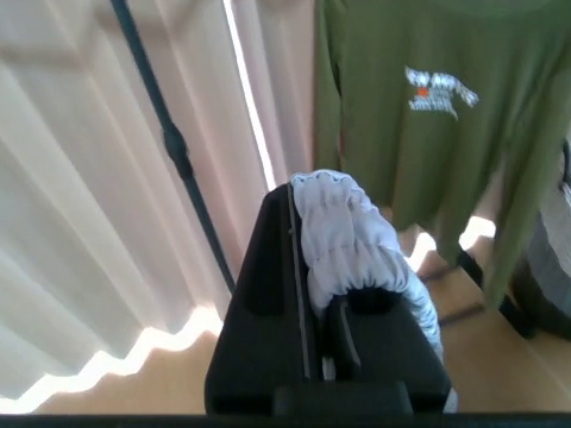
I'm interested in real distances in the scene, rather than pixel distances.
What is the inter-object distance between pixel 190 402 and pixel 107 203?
2.202 feet

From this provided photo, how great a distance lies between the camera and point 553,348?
108.7cm

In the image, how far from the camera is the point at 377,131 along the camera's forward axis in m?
0.825

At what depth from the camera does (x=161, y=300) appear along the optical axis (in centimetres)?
111.3

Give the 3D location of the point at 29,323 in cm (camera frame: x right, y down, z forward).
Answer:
(-71.4, 30.6, 105.8)

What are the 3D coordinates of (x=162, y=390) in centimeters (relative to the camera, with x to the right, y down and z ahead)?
(-38.2, 54.4, 119.1)

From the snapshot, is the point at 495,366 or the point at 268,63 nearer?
the point at 268,63

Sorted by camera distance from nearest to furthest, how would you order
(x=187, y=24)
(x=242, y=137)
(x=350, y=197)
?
1. (x=350, y=197)
2. (x=187, y=24)
3. (x=242, y=137)

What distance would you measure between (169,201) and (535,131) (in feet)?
2.426

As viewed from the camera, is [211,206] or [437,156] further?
[211,206]

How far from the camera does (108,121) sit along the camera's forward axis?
0.783 metres

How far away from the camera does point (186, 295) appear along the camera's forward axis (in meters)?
1.203

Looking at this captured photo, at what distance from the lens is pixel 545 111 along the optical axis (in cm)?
59.4

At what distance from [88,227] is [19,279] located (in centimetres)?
24.0

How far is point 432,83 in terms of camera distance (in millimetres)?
684

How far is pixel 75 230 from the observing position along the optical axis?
0.929 m

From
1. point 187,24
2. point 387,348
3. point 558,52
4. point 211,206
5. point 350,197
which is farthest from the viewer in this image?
point 211,206

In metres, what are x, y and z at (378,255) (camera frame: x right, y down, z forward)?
(0.021, 0.009, 0.091)

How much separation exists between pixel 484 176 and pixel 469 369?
616 millimetres

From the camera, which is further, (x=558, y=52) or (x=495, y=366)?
(x=495, y=366)

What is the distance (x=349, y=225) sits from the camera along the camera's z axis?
0.327ft

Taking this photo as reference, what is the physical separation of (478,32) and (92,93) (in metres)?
0.677

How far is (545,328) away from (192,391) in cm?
103.2
